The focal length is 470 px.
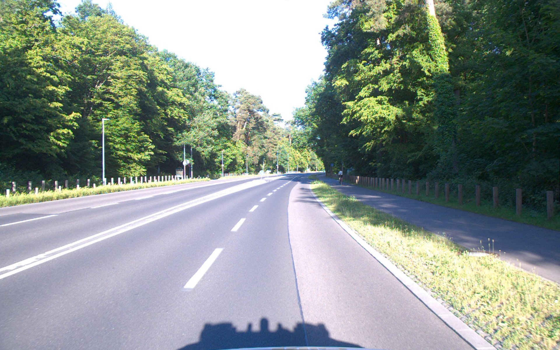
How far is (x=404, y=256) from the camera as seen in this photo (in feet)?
27.4

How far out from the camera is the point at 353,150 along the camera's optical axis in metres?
54.6

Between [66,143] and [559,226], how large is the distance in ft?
101

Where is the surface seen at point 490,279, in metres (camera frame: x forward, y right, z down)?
(6.34, 2.77, 1.38)

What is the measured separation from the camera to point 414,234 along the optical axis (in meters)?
10.9

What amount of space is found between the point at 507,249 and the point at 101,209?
13.5 metres

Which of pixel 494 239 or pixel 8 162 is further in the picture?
pixel 8 162

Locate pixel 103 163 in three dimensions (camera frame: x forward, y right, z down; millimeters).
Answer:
(46549, -17943, -852)

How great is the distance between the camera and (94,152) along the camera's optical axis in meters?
39.4

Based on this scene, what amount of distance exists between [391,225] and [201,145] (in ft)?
206

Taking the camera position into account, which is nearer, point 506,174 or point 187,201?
point 506,174

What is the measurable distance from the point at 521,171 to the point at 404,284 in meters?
12.1

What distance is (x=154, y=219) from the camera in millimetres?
14174

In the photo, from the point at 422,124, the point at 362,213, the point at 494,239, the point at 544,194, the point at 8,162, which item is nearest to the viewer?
the point at 494,239

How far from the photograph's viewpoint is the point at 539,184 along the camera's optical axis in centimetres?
1509

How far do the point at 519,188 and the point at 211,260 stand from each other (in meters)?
10.7

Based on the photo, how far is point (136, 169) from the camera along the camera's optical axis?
51718 mm

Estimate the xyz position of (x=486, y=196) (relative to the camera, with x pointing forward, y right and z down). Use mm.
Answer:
(18770, 8065, 937)

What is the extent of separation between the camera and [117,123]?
47446mm

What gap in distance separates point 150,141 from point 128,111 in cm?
1073

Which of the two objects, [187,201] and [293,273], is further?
[187,201]

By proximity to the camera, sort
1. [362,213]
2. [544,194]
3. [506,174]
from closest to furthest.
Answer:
[544,194], [362,213], [506,174]

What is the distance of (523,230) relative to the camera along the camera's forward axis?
1141 cm
